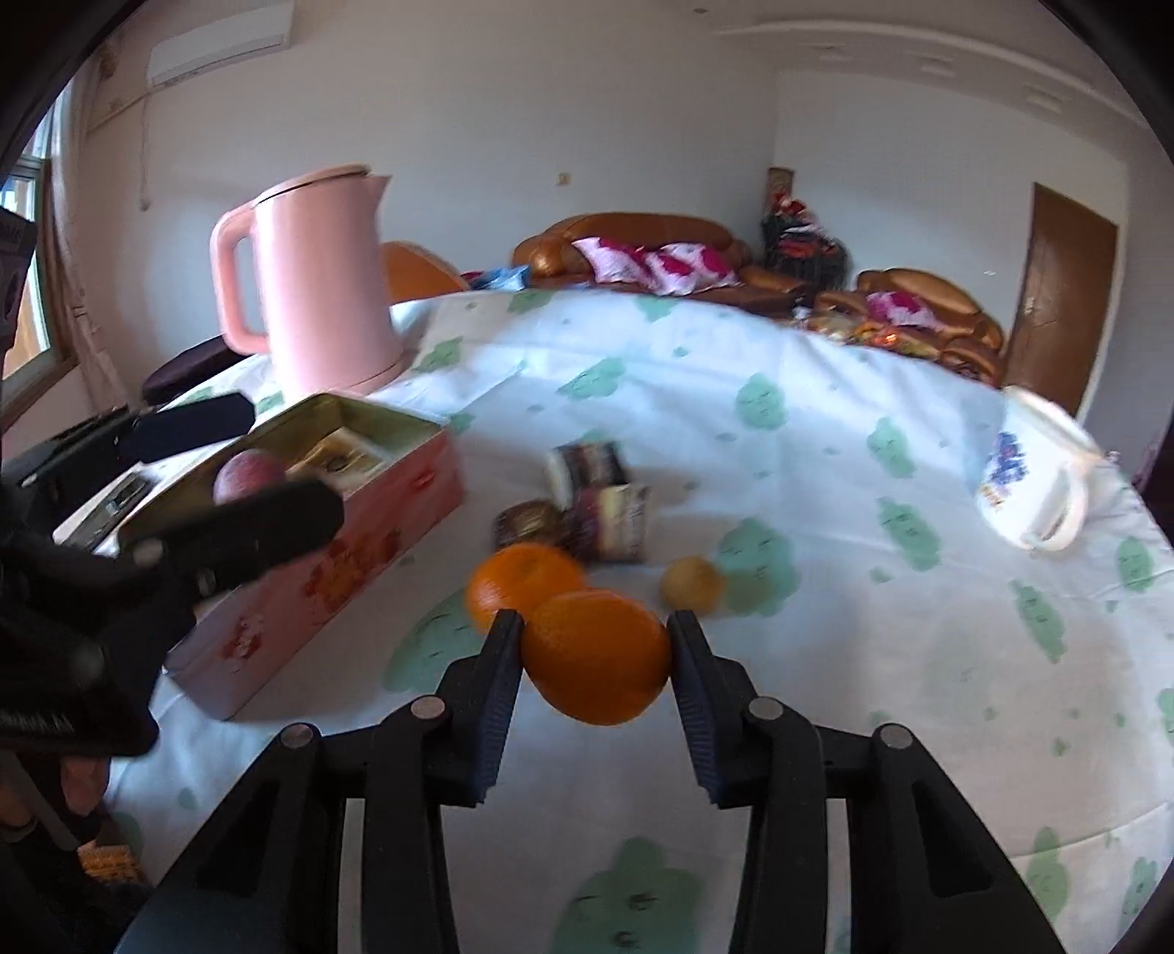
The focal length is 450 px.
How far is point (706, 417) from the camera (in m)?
0.34
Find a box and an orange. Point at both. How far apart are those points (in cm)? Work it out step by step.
Box: at (250, 630), depth ≈ 14.5 cm
Orange: at (596, 654), depth ≈ 10.2 cm
Offset across the image ≈ 14.7 cm
Depth offset = 14.5 − 10.2 = 4.3 cm
Total distance = √(offset across the image² + depth offset²) = √(14.7² + 4.3²) = 15.3 cm
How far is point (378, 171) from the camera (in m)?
1.70
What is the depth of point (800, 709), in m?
0.15
